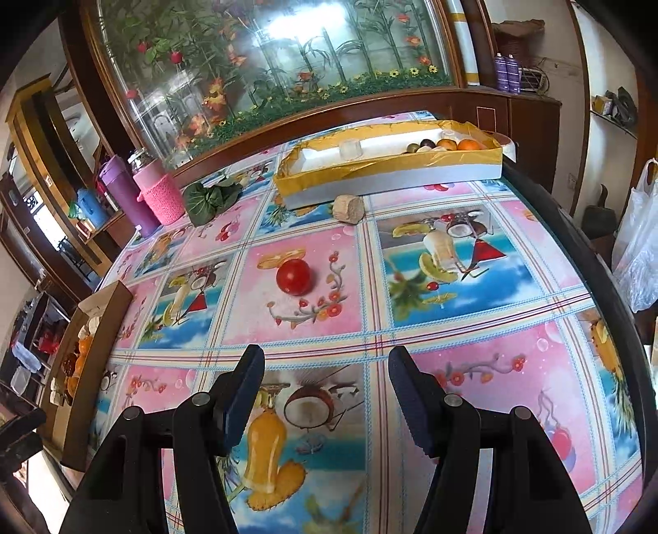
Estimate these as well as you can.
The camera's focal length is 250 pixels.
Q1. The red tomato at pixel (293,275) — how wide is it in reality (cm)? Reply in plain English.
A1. My estimate is 3.0 centimeters.

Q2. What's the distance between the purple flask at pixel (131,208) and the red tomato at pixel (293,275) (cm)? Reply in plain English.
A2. Straight line: 52.5 centimeters.

